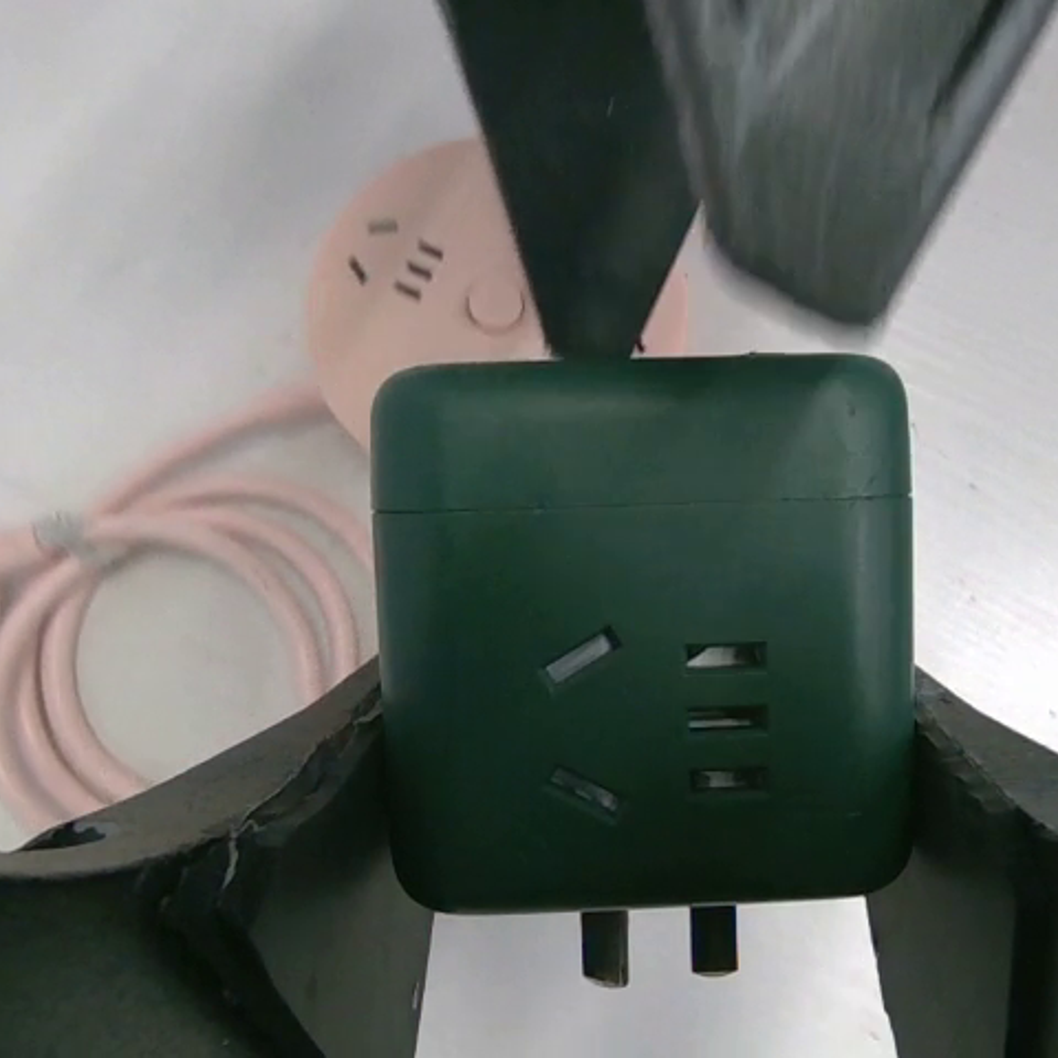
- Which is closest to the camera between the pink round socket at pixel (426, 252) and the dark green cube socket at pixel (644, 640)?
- The closer one is the dark green cube socket.
